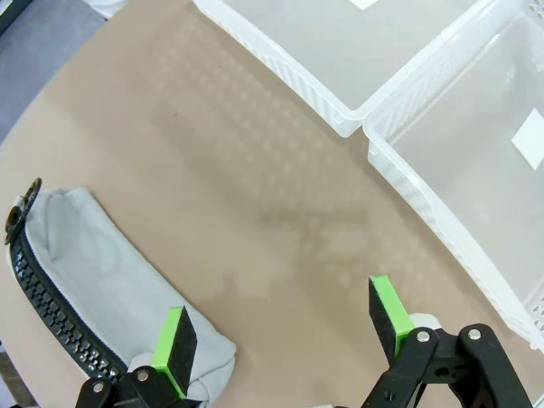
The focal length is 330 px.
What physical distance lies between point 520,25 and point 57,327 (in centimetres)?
47.5

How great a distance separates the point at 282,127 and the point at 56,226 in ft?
0.645

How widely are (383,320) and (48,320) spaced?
190 millimetres

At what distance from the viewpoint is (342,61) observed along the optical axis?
0.251 m

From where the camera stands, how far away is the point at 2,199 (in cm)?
29.5

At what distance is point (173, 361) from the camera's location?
0.108 meters

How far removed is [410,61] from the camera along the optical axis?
0.173 m

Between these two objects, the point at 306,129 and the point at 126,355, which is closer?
the point at 126,355

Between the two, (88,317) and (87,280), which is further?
(87,280)

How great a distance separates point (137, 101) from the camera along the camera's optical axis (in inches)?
10.93

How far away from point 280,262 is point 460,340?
0.542 ft

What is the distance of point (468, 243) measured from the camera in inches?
6.28

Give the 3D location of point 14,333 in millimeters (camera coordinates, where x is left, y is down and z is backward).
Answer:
(298, 150, -274)

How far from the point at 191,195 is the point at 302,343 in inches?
5.75

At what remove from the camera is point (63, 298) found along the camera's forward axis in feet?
0.566

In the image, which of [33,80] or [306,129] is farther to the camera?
[33,80]

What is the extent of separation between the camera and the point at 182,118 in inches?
10.59

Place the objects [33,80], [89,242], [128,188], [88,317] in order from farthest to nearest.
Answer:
[33,80]
[128,188]
[89,242]
[88,317]

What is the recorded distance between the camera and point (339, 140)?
0.818ft

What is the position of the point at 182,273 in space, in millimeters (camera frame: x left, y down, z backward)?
(72, 56, -255)

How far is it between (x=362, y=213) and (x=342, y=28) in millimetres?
161

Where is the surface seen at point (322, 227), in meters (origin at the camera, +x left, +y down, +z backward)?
(-0.038, 0.018, -0.244)

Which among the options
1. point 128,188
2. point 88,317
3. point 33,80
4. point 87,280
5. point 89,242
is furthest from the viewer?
point 33,80
